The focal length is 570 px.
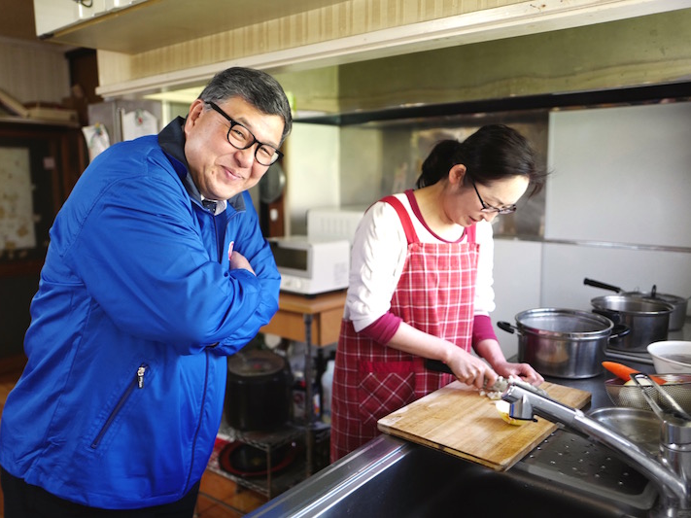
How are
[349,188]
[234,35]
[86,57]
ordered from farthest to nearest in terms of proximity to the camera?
[86,57]
[349,188]
[234,35]

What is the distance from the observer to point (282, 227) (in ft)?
12.1

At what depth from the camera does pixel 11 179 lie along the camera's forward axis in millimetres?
4677

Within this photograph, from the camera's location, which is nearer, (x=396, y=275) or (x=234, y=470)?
(x=396, y=275)

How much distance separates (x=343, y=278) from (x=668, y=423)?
217cm

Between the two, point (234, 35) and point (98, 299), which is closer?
point (98, 299)

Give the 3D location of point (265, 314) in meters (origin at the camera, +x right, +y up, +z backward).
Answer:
(-0.19, -0.13, -1.34)

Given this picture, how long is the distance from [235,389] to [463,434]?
1.95m

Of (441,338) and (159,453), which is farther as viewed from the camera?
(441,338)

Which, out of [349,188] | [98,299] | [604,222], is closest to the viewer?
[98,299]

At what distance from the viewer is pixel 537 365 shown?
1.66m

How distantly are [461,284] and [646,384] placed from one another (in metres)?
0.56

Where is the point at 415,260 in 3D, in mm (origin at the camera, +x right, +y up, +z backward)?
(197, -5, -1611)

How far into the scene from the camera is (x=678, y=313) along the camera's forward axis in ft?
6.88

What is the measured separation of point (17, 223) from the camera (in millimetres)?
4743

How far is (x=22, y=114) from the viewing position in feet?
14.7

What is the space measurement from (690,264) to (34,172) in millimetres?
4788

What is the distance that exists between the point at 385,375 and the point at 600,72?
1.64 metres

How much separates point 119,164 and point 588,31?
6.93ft

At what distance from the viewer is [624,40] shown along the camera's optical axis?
91.3 inches

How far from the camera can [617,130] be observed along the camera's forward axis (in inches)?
102

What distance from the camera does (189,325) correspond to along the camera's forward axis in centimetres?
107

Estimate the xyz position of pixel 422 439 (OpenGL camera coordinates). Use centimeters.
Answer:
(16, -38, -121)
